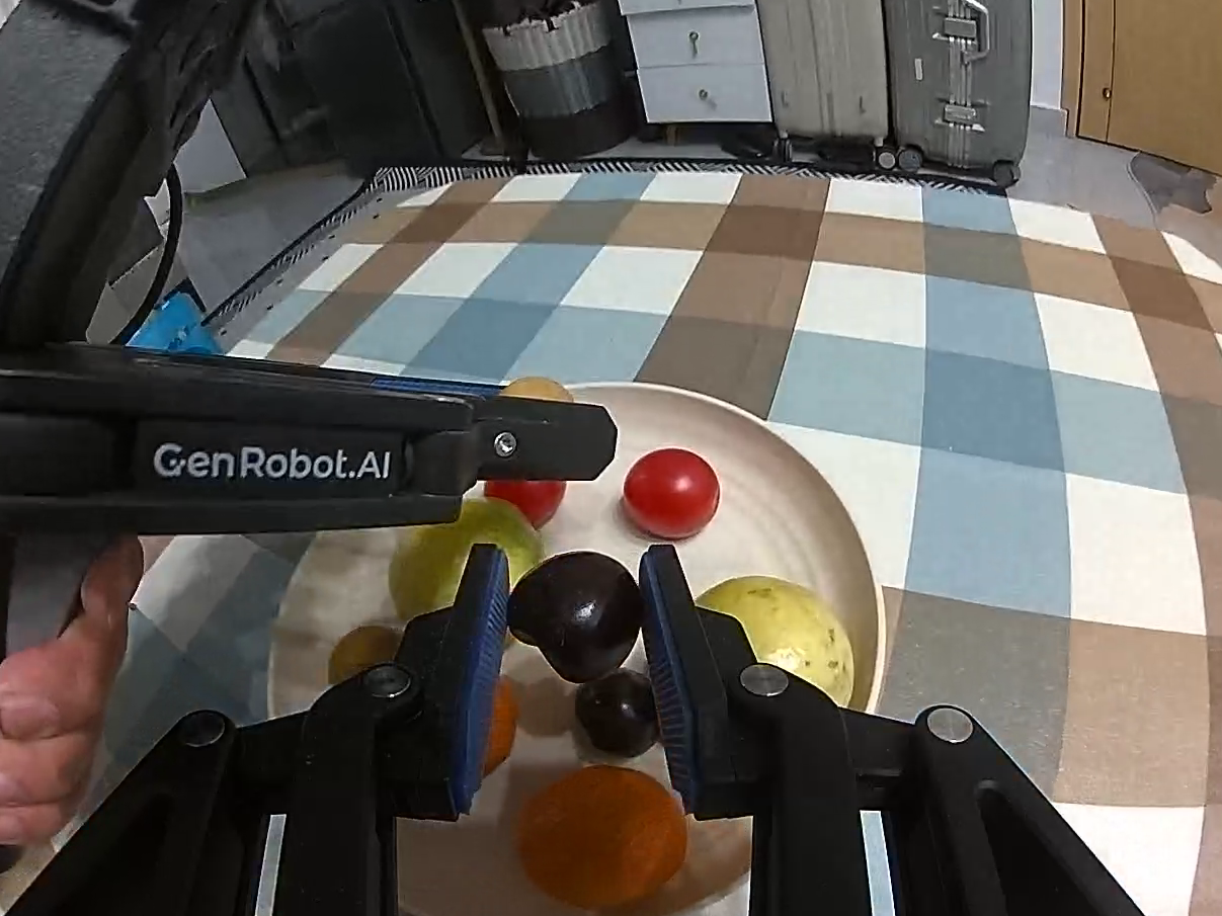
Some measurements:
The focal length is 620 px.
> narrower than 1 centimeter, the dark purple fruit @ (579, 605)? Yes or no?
no
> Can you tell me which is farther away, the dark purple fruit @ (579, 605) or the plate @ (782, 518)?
the plate
